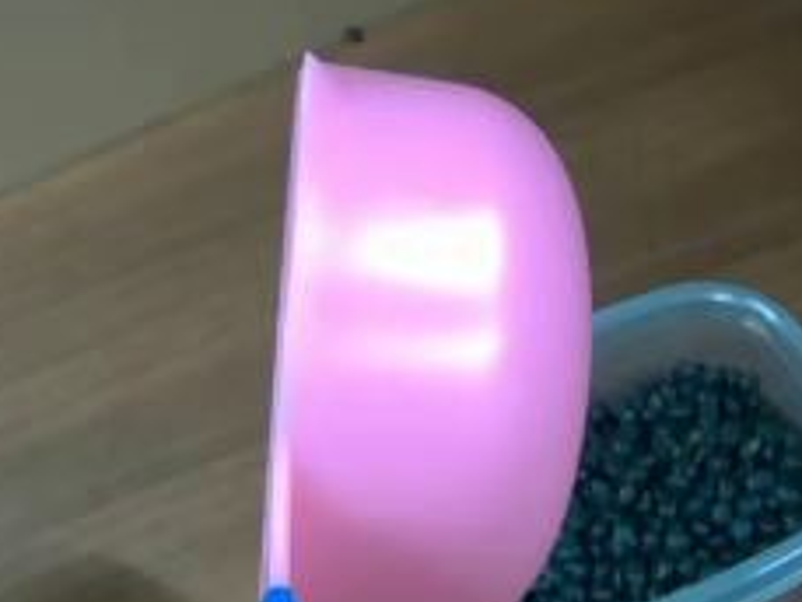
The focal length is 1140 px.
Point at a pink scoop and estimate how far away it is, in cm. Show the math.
Location: (432, 376)
Edge pixels: (277, 349), (584, 371)
Size in pixels = √((584 − 277)² + (371 − 349)²) = 308 px
Physical size ≈ 3.0 cm
Depth = focal length × physical size / size in pixels = 1140 × 3.0 / 308 = 11.1 cm
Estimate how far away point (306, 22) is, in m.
0.649
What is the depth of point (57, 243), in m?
0.638
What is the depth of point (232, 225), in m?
0.608
